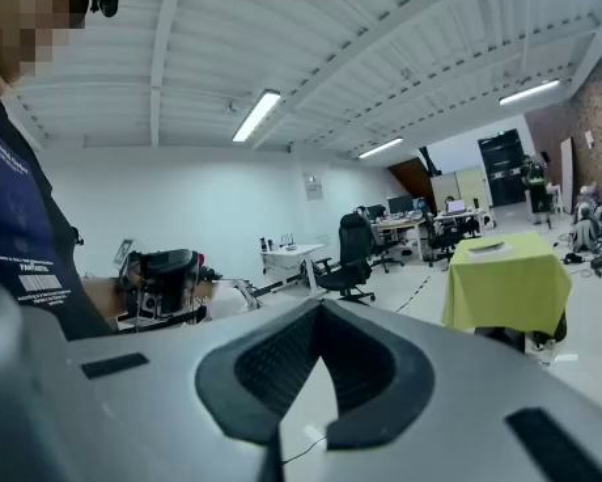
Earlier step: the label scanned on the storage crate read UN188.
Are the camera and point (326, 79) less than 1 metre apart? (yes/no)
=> no
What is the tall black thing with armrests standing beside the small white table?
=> It is a black office chair.
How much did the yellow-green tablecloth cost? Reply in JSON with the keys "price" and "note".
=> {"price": null, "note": "The price can't be told from the photo."}
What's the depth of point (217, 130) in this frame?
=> The depth is 2.92 metres.
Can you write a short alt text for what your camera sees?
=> A wide-angle view of a white-walled workspace with desks, office chairs and a cloth-covered table, seen past a gripper in the foreground.
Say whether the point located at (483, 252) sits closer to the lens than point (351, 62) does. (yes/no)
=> yes
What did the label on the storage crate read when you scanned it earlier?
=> It read UN188.
